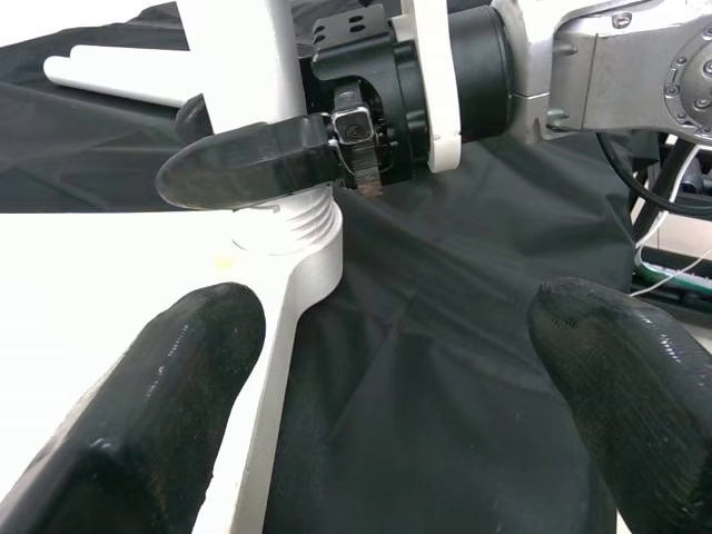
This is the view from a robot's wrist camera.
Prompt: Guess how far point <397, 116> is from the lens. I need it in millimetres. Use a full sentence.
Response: In camera coordinates, point <397, 116> has a depth of 151 millimetres.

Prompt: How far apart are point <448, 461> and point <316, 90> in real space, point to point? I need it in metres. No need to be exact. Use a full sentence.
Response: The Euclidean distance from point <448, 461> to point <316, 90> measures 0.15 metres.

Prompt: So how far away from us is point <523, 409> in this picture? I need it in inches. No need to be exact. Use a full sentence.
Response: The depth of point <523, 409> is 8 inches.

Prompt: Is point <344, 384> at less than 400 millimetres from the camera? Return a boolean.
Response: true

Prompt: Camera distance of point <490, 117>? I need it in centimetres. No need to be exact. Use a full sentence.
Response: Along the camera's viewing axis, point <490, 117> is 16 centimetres out.

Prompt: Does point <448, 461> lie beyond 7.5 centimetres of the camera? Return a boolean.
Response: true

